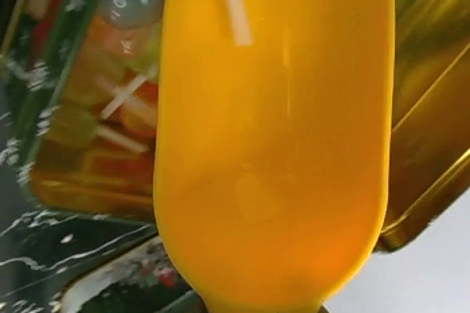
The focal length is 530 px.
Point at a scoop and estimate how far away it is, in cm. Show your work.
Location: (274, 126)
Endpoints: (155, 208), (382, 219)
Size in pixels = sqrt((382 - 155)^2 + (219 - 208)^2) = 227 px
Real size ≈ 5.1 cm
Depth = focal length * real size / size in pixels = 530 * 5.1 / 227 = 11.9 cm
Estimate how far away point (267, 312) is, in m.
0.117
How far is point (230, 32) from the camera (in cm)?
11.6
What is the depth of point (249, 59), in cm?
11.7
